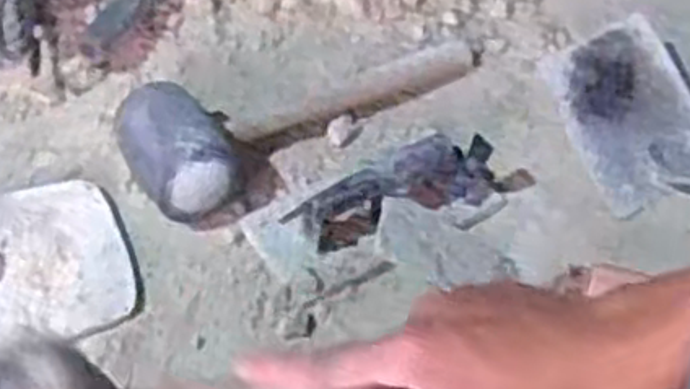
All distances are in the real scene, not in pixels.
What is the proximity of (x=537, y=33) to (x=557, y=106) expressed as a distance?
11.3 centimetres

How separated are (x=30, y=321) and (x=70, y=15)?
0.979 feet

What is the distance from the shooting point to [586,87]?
84.9 centimetres

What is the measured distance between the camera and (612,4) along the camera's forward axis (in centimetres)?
96.7

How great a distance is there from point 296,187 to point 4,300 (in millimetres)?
229

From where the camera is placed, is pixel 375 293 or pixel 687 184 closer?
pixel 375 293

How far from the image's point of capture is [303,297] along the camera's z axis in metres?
0.761

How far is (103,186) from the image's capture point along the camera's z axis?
32.38 inches

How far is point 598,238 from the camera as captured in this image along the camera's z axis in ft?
2.719

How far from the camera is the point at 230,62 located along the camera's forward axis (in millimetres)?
908

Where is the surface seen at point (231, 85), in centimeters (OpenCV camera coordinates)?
(-9.3, -8.9, 90.2)

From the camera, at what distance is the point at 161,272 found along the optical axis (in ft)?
2.546

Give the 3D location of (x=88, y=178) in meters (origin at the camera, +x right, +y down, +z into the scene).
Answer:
(-0.195, -0.013, 0.826)

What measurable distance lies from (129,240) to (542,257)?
30.0cm

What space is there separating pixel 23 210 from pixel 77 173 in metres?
0.052

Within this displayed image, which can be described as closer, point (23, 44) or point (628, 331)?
point (628, 331)

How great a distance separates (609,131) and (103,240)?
1.265ft

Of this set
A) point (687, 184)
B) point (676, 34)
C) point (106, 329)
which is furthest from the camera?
point (676, 34)

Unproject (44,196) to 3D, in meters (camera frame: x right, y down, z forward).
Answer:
(-0.224, 0.001, 0.807)

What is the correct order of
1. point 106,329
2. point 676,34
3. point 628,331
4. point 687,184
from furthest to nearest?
point 676,34, point 687,184, point 106,329, point 628,331

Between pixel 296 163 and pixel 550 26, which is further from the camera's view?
pixel 550 26

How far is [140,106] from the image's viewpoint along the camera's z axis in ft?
2.557

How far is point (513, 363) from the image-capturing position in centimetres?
45.0
